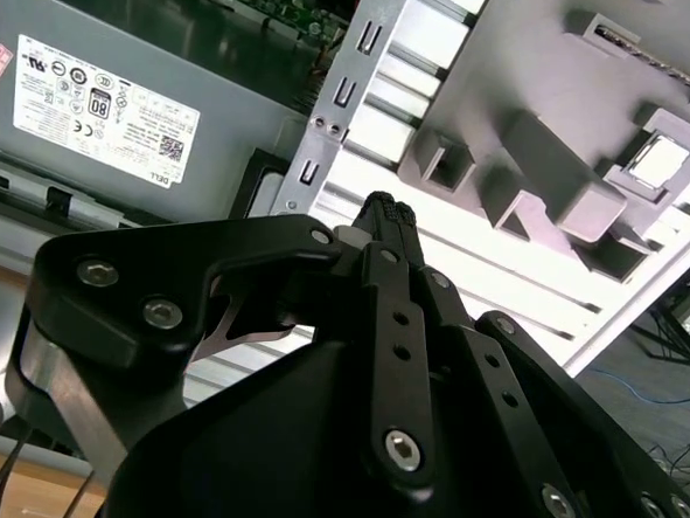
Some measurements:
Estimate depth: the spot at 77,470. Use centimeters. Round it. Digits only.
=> 88
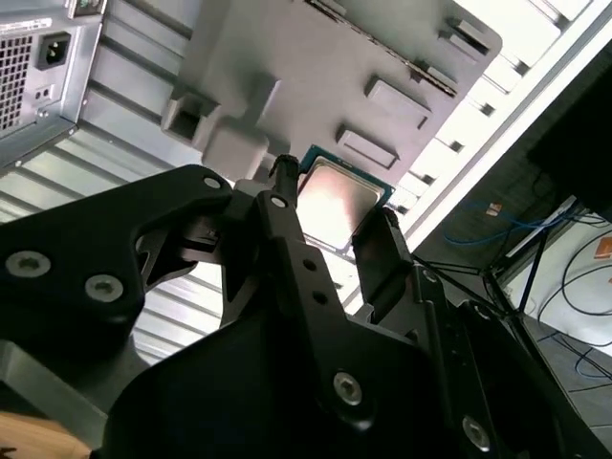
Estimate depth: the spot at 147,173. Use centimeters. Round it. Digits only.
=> 37
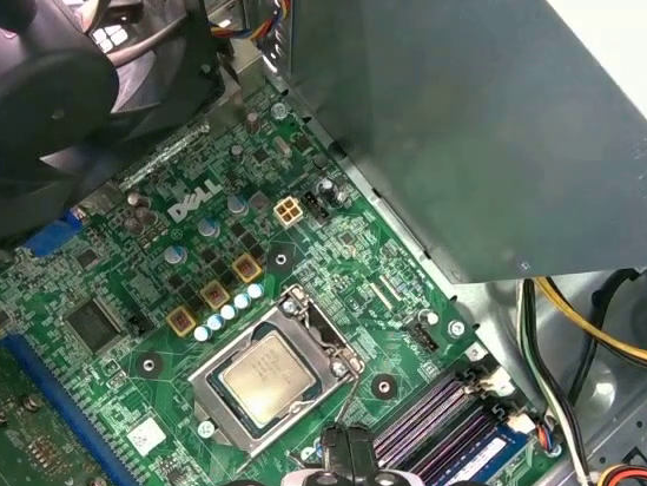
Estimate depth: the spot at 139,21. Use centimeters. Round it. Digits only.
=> 15
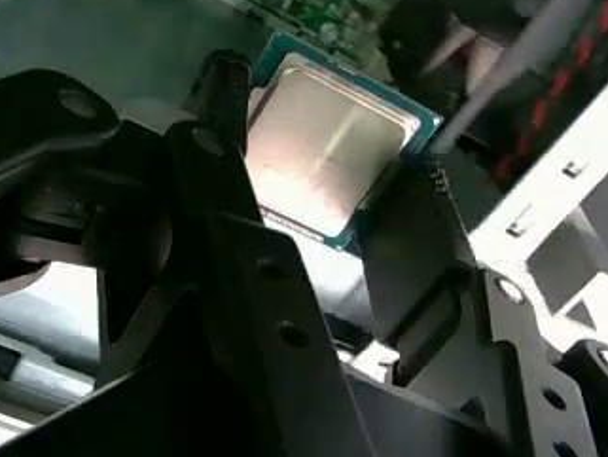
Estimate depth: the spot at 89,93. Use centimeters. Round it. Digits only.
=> 11
